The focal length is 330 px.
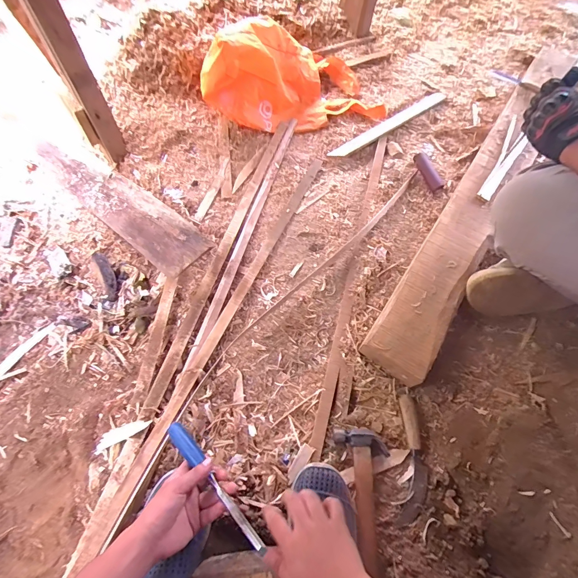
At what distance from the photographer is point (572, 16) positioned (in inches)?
45.54

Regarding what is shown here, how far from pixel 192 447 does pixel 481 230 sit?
0.709m

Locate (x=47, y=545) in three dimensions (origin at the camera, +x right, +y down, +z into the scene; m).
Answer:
(-0.382, 0.407, 0.530)

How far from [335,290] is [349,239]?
137mm

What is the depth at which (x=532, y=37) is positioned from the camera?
1101 mm

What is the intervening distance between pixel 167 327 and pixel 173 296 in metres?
0.067

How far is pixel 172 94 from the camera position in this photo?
0.898 meters

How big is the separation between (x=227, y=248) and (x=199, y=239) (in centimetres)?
9.9

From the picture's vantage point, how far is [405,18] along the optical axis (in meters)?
1.152

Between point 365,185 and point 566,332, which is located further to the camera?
point 365,185

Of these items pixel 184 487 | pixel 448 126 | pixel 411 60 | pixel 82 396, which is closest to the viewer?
pixel 184 487

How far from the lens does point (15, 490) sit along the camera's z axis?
22.17 inches

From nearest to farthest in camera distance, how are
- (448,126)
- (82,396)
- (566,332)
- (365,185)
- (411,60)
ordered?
1. (82,396)
2. (566,332)
3. (365,185)
4. (448,126)
5. (411,60)

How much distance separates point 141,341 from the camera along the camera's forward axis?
0.678m

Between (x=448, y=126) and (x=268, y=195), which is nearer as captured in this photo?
(x=268, y=195)

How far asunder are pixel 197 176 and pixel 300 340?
0.504 metres

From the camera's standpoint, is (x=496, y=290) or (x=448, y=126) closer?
(x=496, y=290)

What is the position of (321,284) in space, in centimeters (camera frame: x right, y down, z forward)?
(7.1, -1.0, 72.8)

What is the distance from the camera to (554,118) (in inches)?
22.38

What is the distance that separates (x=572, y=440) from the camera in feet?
2.003

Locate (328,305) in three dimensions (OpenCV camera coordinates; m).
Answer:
(0.083, 0.035, 0.706)

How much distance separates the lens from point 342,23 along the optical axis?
108.3cm

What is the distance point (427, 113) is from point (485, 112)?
165 millimetres
